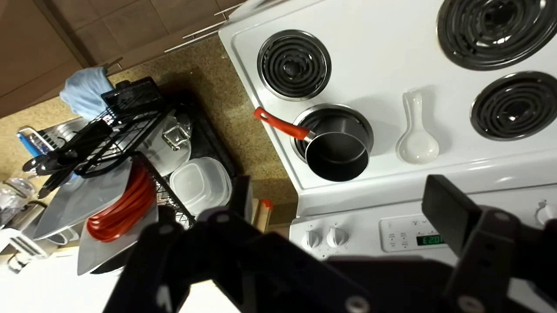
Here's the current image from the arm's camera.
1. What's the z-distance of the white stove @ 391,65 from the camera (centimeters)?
Around 73.9 centimeters.
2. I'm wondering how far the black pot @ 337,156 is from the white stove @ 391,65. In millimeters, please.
Around 282 millimeters.
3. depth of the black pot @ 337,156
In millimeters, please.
Around 899 millimeters.
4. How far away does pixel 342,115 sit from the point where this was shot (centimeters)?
Around 82.9 centimeters.
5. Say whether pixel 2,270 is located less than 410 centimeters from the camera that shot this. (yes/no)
Yes.
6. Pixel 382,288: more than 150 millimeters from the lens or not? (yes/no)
No.
